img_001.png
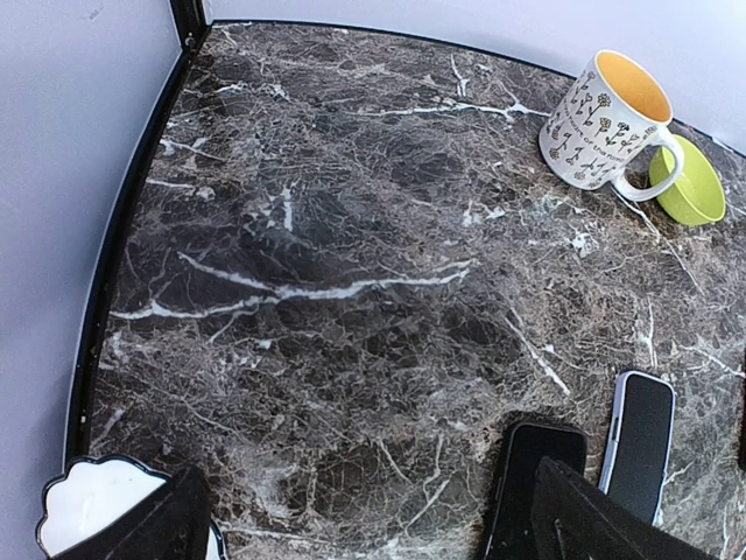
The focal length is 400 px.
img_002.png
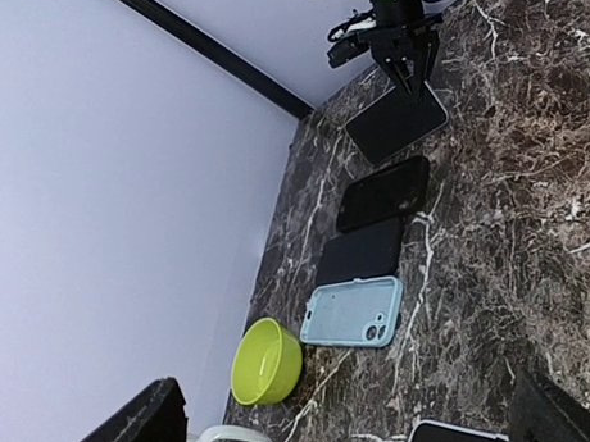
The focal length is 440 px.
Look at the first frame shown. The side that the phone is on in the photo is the right.
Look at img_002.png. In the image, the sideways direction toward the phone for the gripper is right.
